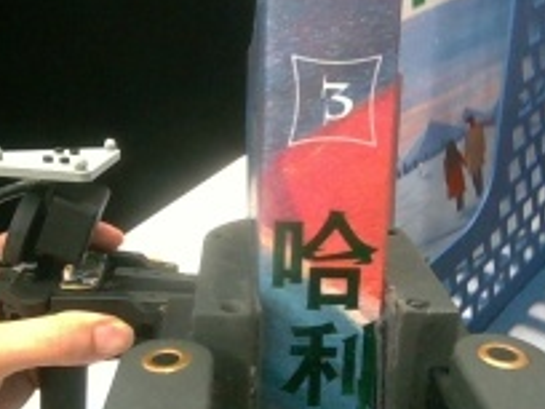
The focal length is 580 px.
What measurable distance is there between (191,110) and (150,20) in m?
0.263

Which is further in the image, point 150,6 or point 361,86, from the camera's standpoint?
point 150,6

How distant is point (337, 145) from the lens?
7.9 centimetres

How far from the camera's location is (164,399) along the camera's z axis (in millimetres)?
62

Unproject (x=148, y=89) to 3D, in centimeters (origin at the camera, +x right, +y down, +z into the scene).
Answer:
(-31.8, -29.2, 147.9)

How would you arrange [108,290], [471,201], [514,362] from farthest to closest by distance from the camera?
[471,201] → [108,290] → [514,362]

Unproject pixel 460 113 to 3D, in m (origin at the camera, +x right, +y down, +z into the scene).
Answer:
(0.122, -0.059, 0.386)

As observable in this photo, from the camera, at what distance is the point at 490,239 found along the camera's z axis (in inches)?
13.84

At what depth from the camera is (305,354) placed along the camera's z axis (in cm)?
8.2

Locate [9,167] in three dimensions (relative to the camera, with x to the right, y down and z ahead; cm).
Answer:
(-10.8, -1.5, 23.3)

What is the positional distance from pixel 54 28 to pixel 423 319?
4.456 feet

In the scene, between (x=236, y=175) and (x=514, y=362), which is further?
(x=236, y=175)

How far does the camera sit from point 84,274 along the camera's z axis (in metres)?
0.260

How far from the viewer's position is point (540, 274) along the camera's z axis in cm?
40.8

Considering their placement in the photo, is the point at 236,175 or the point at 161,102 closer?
the point at 236,175

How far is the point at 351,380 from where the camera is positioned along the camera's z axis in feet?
0.272

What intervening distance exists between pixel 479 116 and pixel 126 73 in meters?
1.173

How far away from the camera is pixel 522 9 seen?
1.027ft

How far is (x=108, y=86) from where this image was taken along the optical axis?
1399mm

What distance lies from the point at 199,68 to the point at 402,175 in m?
1.276

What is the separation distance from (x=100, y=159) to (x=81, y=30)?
3.905 ft

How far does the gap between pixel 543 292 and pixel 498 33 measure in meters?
0.173

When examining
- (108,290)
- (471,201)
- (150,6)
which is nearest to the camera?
(108,290)
